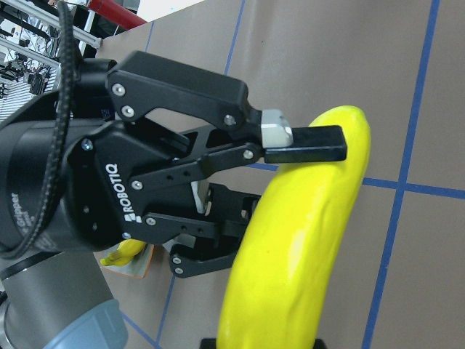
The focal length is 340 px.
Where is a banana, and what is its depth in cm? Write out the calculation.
Pixel: (288, 251)
Opposite edges: (252, 217), (339, 243)
Size in pixels = sqrt((339 - 252)^2 + (243 - 217)^2) = 91 px
Real size: about 3.8 cm
Depth = focal length * real size / size in pixels = 340 * 3.8 / 91 = 14.2 cm
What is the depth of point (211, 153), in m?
0.141
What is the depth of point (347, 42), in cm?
52.8
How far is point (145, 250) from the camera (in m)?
0.708
